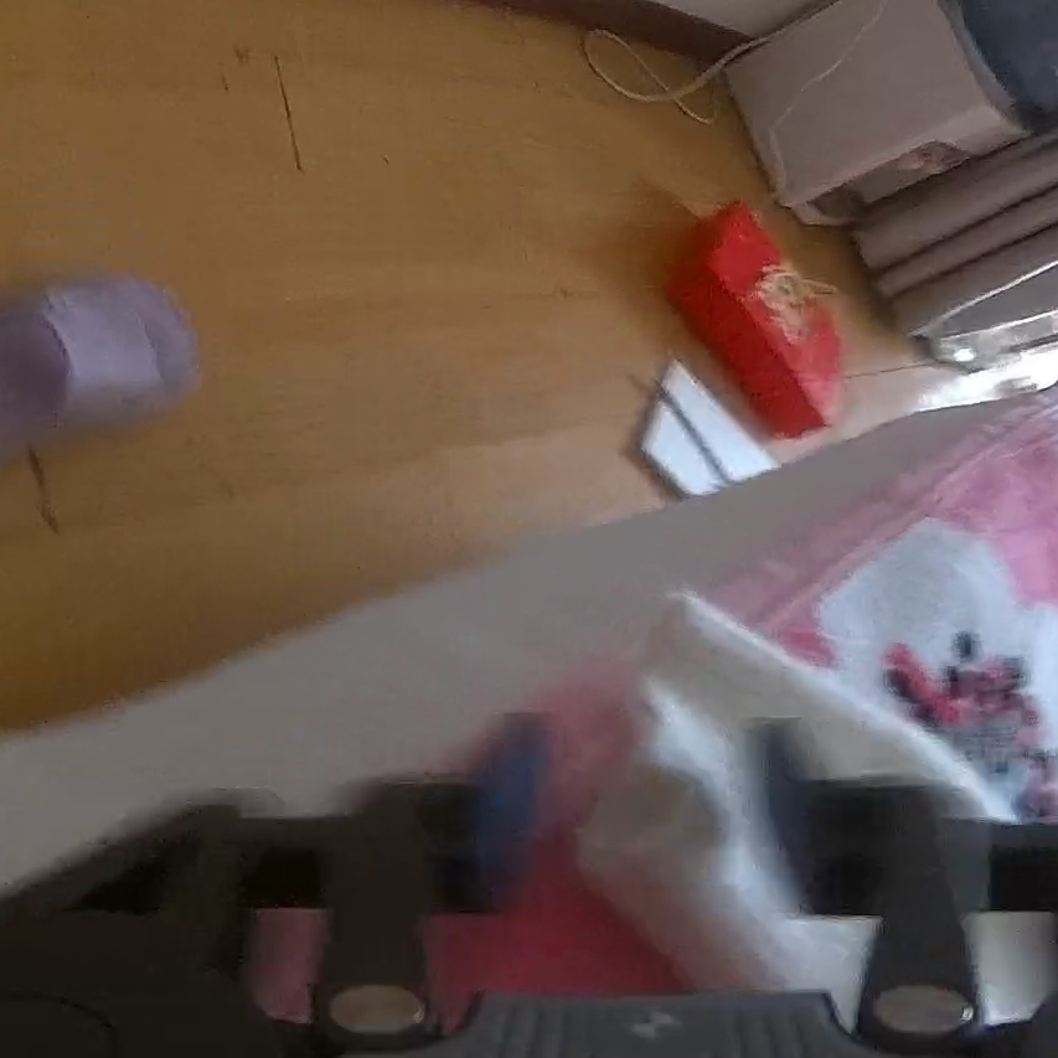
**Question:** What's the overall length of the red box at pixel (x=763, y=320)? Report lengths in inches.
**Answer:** approx. 10.5 in

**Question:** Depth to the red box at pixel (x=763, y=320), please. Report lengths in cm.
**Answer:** approx. 105.2 cm

